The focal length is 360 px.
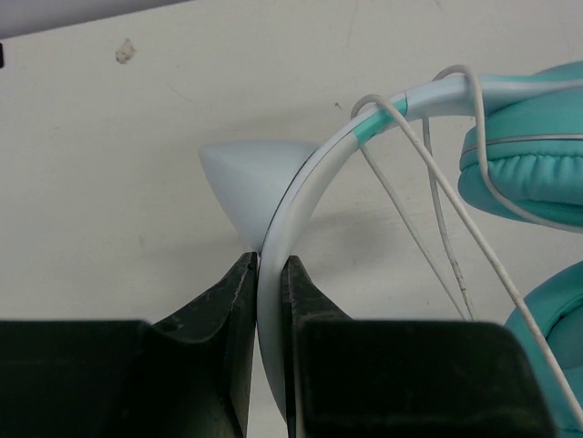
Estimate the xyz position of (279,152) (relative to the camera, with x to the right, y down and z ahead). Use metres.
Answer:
(-0.002, -0.026, 0.136)

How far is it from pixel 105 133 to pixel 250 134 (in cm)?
17.5

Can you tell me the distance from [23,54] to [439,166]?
525 mm

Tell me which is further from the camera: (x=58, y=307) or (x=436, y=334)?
(x=58, y=307)

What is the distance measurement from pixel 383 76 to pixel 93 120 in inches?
13.76

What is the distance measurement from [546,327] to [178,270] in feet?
1.117

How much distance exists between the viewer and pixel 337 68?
419 millimetres

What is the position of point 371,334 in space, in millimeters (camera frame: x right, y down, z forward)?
(8, 11, 34)

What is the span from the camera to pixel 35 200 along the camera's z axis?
421mm

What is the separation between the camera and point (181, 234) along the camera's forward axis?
16.02 inches

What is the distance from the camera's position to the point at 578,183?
0.119 meters

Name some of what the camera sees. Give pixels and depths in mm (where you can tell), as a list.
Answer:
- thin pale cord [437, 214]
- headband [301, 196]: 128 mm
- ear cups [529, 155]: 127 mm

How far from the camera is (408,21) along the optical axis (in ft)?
1.379

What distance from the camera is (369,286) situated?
0.389 meters

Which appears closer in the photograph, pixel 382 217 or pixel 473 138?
pixel 473 138

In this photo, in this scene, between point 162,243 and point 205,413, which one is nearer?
point 205,413

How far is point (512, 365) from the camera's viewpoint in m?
0.032

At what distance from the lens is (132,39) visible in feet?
1.436
